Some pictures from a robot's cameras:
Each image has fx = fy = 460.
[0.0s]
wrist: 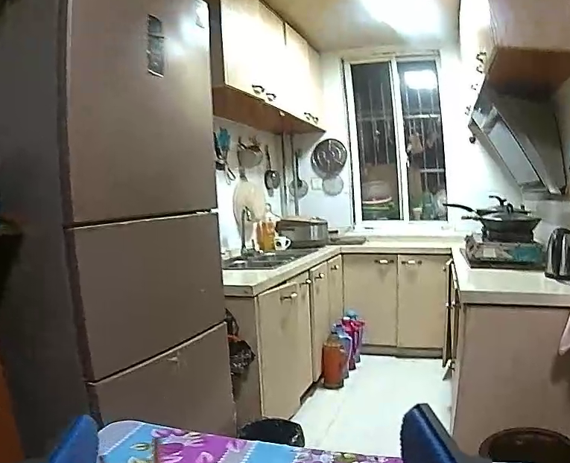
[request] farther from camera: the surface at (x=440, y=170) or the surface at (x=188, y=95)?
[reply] the surface at (x=440, y=170)
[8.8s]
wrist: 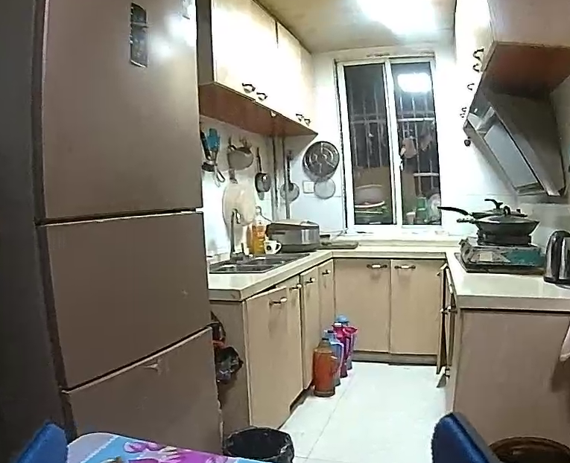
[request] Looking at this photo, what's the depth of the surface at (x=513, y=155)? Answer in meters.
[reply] about 2.15 m
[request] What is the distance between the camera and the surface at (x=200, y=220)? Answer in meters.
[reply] about 1.28 m
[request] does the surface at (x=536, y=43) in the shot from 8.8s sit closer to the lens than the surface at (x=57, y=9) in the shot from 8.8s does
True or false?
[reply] false
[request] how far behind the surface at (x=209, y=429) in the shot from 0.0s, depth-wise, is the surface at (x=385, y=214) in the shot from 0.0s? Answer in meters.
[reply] about 2.30 m
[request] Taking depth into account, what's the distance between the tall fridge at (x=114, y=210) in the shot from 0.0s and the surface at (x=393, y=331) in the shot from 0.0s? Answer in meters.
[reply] about 2.48 m
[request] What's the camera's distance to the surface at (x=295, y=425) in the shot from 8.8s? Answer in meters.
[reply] about 2.17 m
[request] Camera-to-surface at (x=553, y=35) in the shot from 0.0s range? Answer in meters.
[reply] about 1.32 m
